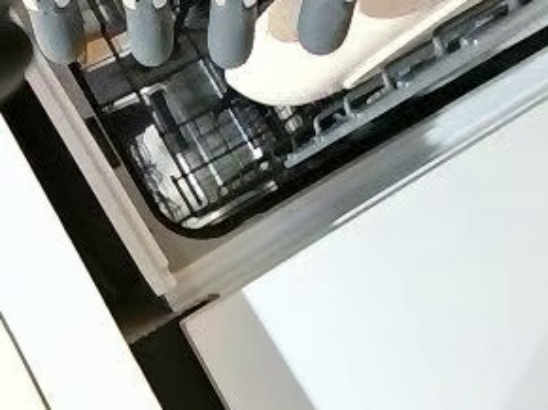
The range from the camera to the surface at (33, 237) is 225 millimeters.
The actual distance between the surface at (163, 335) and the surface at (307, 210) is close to 116 millimeters.
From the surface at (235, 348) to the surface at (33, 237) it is 102 millimeters.
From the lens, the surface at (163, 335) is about 259 millimeters away.
